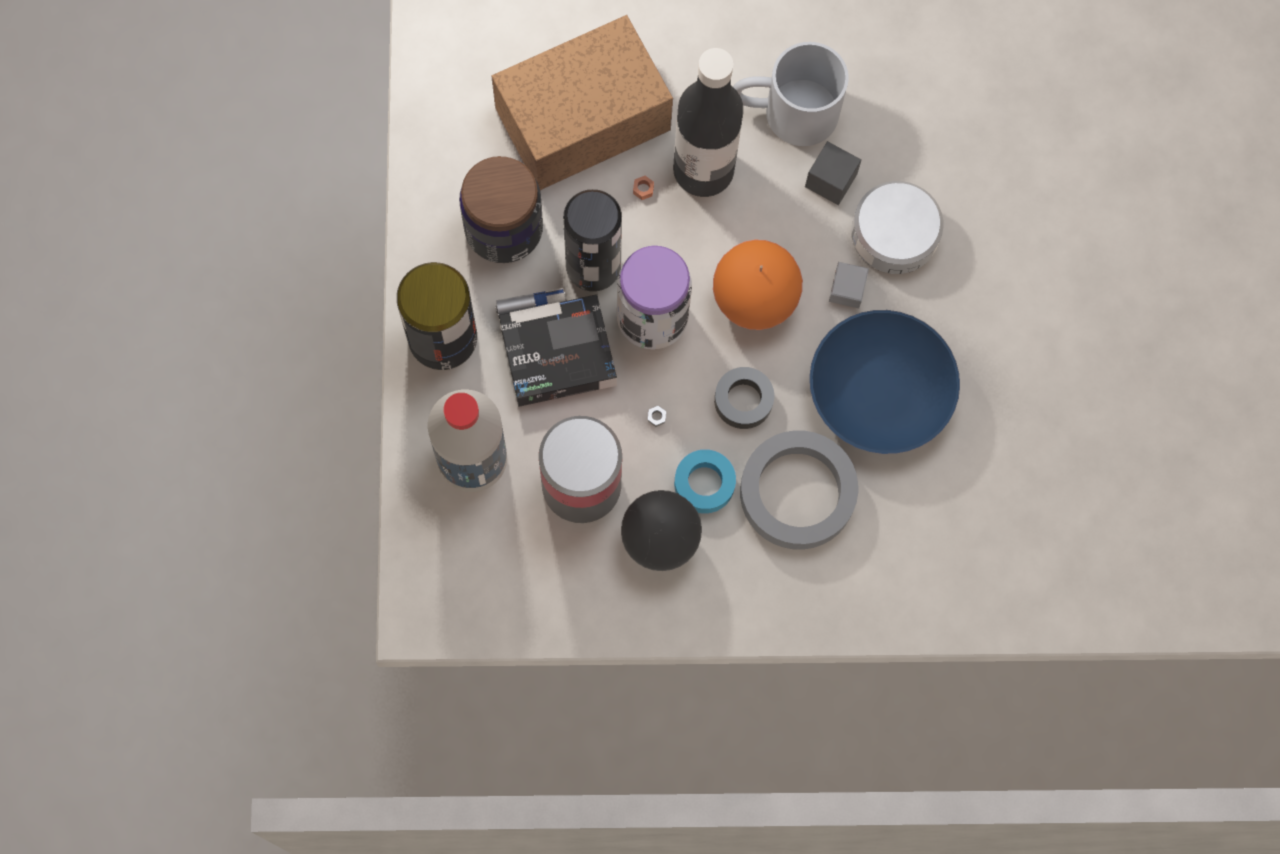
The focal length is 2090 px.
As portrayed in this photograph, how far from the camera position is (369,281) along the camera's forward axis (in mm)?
2724

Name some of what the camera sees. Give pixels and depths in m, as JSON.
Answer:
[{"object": "ball", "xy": [661, 530], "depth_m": 1.862}]

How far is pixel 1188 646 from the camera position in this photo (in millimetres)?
1915

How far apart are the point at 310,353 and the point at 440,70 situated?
0.722 metres

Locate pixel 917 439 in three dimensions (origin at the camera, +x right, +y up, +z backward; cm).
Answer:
(25.7, -1.2, -194.2)

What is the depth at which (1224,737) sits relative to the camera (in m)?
2.580

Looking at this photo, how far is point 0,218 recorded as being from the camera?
2739mm

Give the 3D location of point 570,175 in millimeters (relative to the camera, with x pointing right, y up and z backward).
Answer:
(-67, 244, -2028)

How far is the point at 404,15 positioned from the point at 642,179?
295mm

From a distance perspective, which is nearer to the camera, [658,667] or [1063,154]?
[1063,154]

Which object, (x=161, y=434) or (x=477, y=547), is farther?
(x=161, y=434)

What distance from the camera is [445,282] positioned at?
73.65 inches

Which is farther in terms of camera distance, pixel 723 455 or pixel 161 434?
pixel 161 434

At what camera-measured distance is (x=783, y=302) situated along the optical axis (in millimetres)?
1933

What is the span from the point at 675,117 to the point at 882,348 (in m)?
0.308

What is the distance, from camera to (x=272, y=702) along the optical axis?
8.438 feet

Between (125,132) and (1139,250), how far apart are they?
1.405m

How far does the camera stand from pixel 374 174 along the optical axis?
108.86 inches
